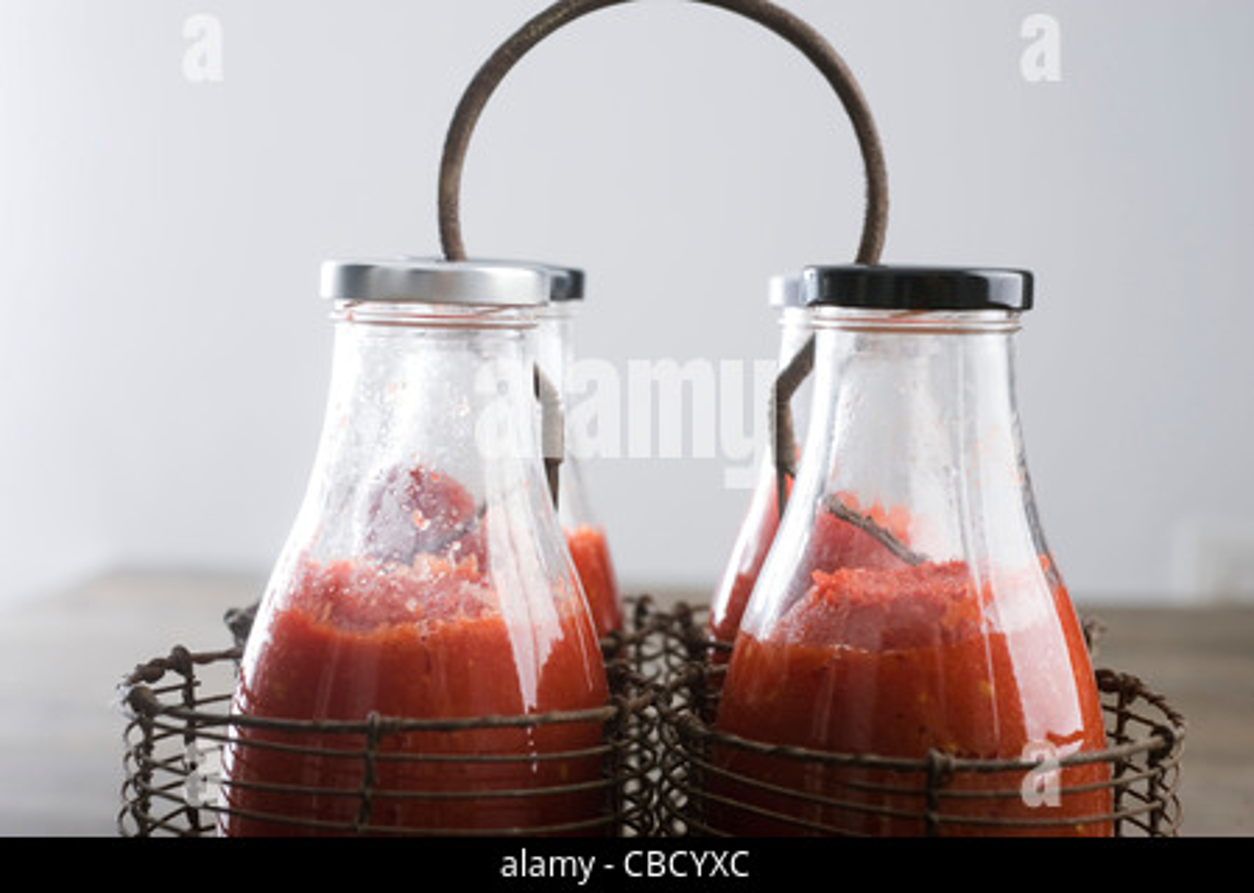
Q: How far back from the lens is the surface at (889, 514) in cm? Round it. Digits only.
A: 54
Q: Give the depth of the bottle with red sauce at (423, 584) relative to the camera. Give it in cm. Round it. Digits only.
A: 53
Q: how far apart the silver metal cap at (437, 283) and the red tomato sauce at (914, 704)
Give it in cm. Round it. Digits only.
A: 14
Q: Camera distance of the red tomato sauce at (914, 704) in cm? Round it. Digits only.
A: 51
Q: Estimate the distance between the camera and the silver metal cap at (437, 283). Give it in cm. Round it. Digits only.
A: 51
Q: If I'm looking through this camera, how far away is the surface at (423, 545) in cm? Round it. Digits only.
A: 54
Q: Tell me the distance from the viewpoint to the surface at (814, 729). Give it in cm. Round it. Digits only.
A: 52
